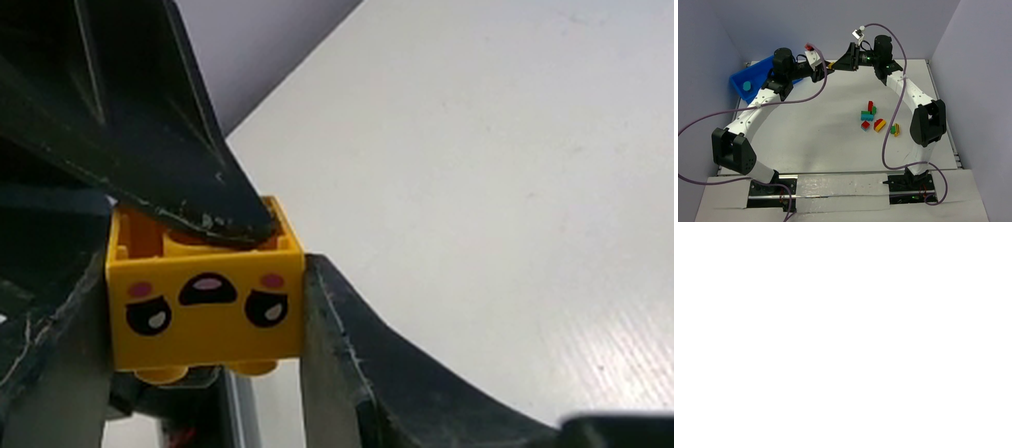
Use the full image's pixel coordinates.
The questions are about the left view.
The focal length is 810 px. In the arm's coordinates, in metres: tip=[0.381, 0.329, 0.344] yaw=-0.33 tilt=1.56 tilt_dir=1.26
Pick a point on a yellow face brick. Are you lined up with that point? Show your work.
Yellow face brick: pixel (203, 288)
Spot straight below the gripper: (208, 267)
Gap right in the image ≈ 0.008 m
Gap up in the image ≈ -0.010 m
Image right, in the arm's axes = (cos(yaw), sin(yaw)) = (cos(-0.33), sin(-0.33)) = (0.946, -0.324)
Image up, in the arm's axes = (-sin(yaw), cos(yaw)) = (0.324, 0.946)
Move = gap right * image right + gap up * image up = 0.008 * (0.946, -0.324) + (-0.010) * (0.324, 0.946) = (0.004, -0.012) m
Target = tip + move = (0.381, 0.329) + (0.004, -0.012) = (0.385, 0.317) m
Distance to move = sqrt(0.004^2 + (-0.012)^2) = 0.013 m
Lined up (within 0.02 m)? 0.013 < 0.02, so yes
